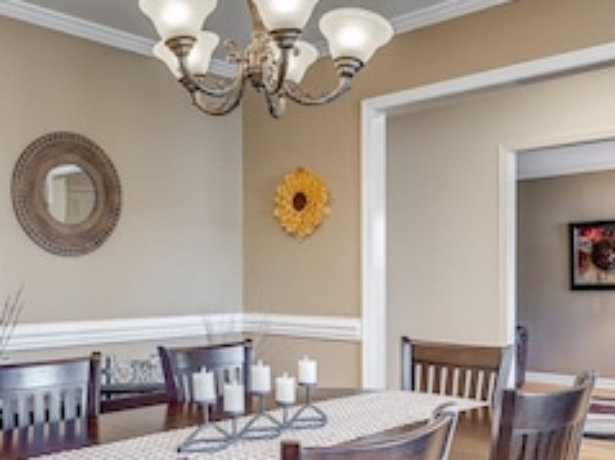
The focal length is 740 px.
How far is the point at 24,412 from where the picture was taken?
7.00 feet

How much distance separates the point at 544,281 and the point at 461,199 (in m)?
3.29

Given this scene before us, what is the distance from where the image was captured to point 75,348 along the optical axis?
3559mm

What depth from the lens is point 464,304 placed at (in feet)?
17.7

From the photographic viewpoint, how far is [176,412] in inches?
90.1

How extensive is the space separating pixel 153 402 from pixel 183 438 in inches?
62.9

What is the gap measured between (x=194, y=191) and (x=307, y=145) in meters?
0.69

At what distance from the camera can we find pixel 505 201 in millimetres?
5320

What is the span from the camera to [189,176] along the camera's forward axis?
417 centimetres

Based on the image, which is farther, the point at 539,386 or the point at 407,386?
the point at 539,386

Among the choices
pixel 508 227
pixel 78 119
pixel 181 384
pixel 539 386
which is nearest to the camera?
pixel 181 384

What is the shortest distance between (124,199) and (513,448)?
271 cm

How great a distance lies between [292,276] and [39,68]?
68.9 inches

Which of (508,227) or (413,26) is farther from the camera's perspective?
(508,227)

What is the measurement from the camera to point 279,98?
2.26 metres

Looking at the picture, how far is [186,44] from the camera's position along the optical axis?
2065 mm

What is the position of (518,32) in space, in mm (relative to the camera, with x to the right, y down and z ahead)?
(903, -862, 3472)

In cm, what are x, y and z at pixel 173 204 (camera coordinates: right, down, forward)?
(-77, -14, 407)

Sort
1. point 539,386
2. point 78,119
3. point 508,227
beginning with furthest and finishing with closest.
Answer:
point 539,386
point 508,227
point 78,119

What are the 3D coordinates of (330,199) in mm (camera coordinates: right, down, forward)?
(100, -154, 4037)

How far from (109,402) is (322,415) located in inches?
58.8

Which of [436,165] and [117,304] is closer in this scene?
[117,304]

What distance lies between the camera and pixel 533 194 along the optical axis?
8.46 metres
